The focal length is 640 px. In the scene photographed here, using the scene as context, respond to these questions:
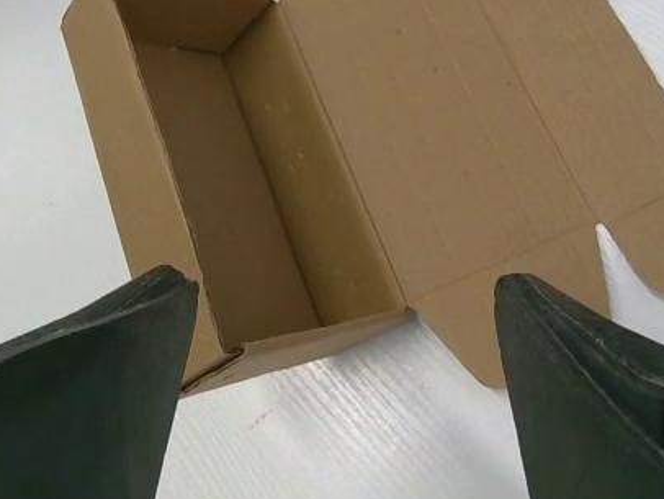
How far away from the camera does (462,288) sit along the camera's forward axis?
295mm

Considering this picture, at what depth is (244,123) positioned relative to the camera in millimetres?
346

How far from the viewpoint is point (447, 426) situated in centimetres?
29.3

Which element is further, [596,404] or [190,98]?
[190,98]

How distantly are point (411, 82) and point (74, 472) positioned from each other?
0.862 ft

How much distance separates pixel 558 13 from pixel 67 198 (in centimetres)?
29.3

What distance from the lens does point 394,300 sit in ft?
1.000

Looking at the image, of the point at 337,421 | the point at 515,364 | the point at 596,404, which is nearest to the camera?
the point at 596,404

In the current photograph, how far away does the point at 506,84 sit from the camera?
11.74 inches

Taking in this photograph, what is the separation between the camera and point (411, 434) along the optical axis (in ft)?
0.978

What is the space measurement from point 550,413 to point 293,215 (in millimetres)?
230

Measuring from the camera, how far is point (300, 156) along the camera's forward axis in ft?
1.088

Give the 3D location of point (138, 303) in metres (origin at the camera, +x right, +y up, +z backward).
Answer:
(-0.035, -0.010, -0.117)

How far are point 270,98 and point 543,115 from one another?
0.142 metres

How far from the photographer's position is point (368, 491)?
0.303 metres

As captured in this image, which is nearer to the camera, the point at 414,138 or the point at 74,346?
the point at 74,346

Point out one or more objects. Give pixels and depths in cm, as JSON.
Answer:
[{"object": "flat lid", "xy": [488, 94], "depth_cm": 30.1}]

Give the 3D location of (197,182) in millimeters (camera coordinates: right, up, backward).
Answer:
(-61, 31, -292)
